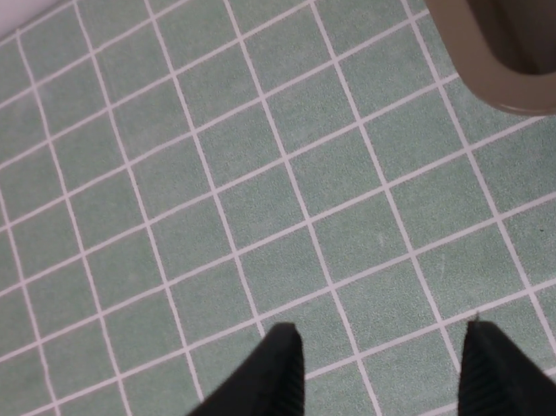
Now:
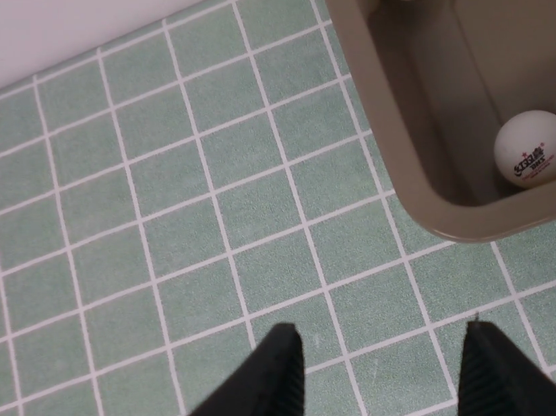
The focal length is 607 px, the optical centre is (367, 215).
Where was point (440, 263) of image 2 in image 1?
[506, 151]
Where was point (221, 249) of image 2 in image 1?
[276, 154]
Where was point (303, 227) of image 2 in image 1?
[358, 125]
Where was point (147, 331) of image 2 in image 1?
[213, 240]
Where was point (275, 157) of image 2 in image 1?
[322, 53]
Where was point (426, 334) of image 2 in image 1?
[494, 225]
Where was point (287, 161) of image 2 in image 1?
[335, 56]
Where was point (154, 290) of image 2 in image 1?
[215, 200]
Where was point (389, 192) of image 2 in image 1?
[447, 79]
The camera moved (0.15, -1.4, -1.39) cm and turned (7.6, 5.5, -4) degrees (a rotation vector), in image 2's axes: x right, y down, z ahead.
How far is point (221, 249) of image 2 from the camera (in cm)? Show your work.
In image 1: (276, 154)
Lens distortion: small
Without the rotation = (276, 154) rotated by (-7.6, -5.5, 4) degrees = (218, 226)
Disparity in y = 226 - 249 = -23 px
Pixels from centre = 226 - 215 = 11 px
Depth = (focal length × move down - pixels from centre × move ahead) / disparity = (607 × (-1.4) - 11 × (-1.39)) / (-23) = (-849.8 - (-15.29)) / (-23) = -834.51 / (-23) = 36.3 cm
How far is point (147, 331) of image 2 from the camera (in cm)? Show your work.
In image 1: (213, 240)
Lens distortion: small
Without the rotation = (213, 240) rotated by (-7.6, -5.5, 4) degrees = (142, 310)
Disparity in y = 310 - 331 = -21 px
Pixels from centre = 310 - 215 = 95 px
Depth = (focal length × move down - pixels from centre × move ahead) / disparity = (607 × (-1.4) - 95 × (-1.39)) / (-21) = (-849.8 - (-132.05)) / (-21) = -717.75 / (-21) = 34.2 cm
